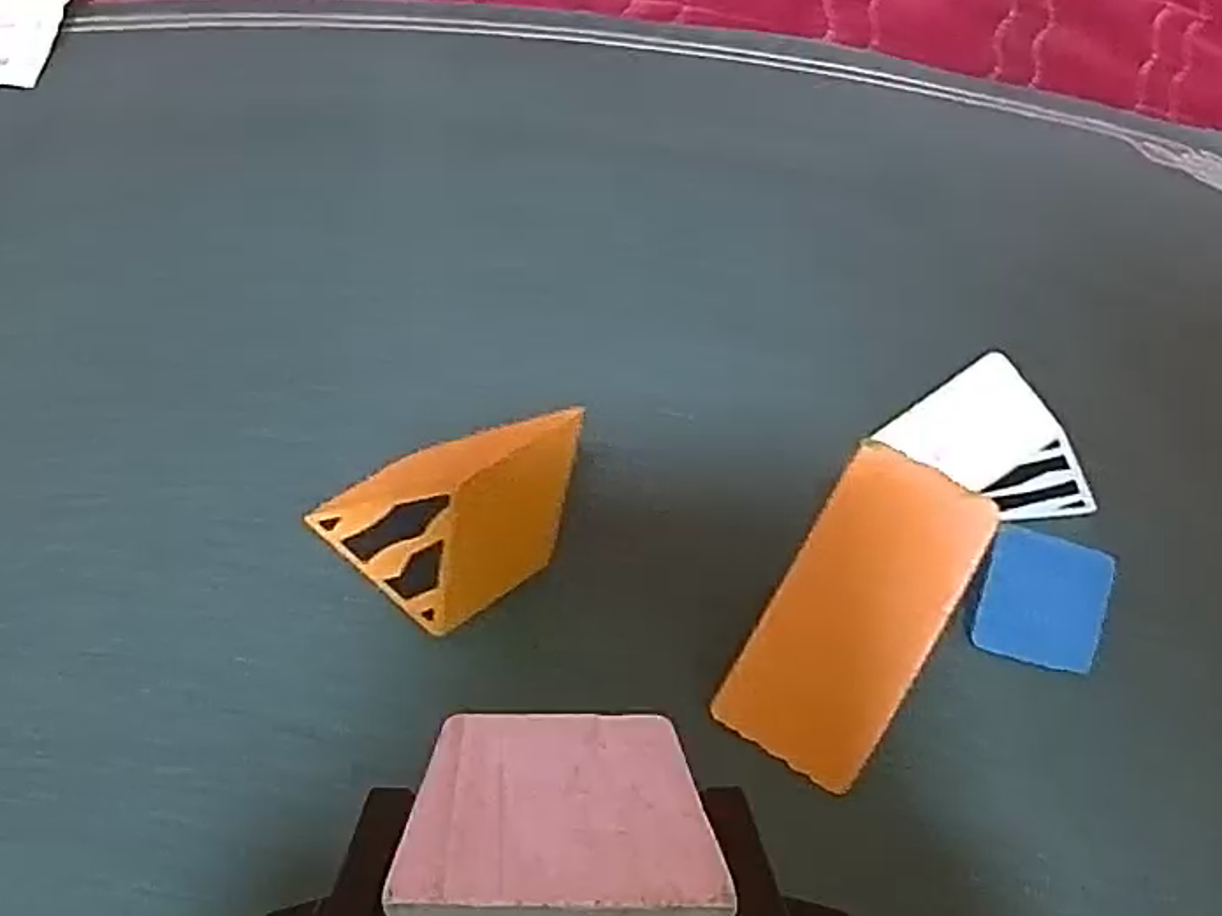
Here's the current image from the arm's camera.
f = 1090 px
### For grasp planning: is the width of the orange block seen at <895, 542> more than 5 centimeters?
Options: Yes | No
No

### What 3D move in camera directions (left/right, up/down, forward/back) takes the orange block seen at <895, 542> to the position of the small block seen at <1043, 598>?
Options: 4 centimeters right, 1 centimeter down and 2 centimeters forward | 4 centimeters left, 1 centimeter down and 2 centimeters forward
4 centimeters right, 1 centimeter down and 2 centimeters forward

